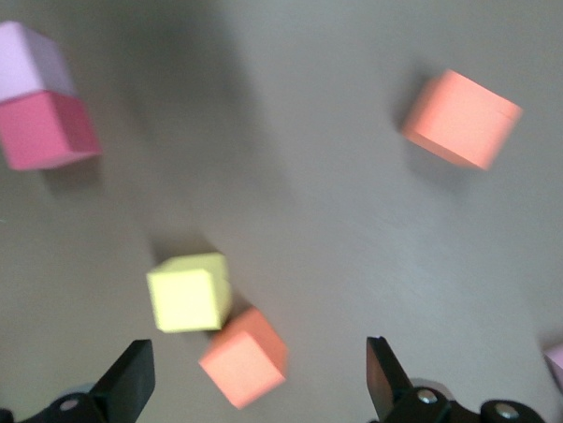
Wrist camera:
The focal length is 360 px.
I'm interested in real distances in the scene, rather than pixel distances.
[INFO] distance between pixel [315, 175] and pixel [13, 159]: 29.6cm
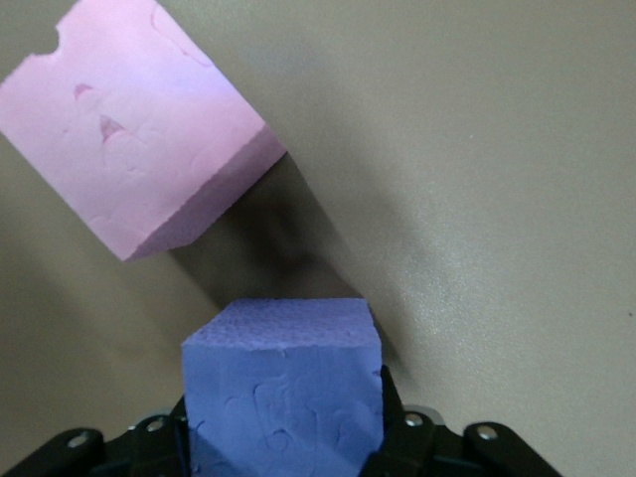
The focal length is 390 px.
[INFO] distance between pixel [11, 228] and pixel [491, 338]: 21.8cm
